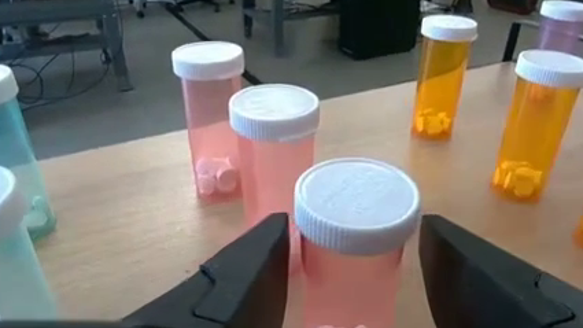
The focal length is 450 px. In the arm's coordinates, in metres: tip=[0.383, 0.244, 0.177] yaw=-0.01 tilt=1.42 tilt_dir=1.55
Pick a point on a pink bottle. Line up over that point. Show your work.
Pink bottle: at (353, 272)
Where the gripper would land: (363, 236)
Gap right in the picture ≈ -0.004 m
Gap up in the picture ≈ -0.017 m
Picture right, in the arm's axes = (cos(yaw), sin(yaw)) = (cos(-0.01), sin(-0.01)) = (1.000, -0.010)
Picture up, in the arm's axes = (-sin(yaw), cos(yaw)) = (0.010, 1.000)
Move = gap right × picture right + gap up × picture up = -0.004 × (1.000, -0.010) + (-0.017) × (0.010, 1.000) = (-0.004, -0.017) m
Target = tip + move = (0.383, 0.244) + (-0.004, -0.017) = (0.379, 0.227) m
Distance to move = √((-0.004)² + (-0.017)²) = 0.017 m
Lined up before moving (within 0.02 m)? 0.017 < 0.02, so yes
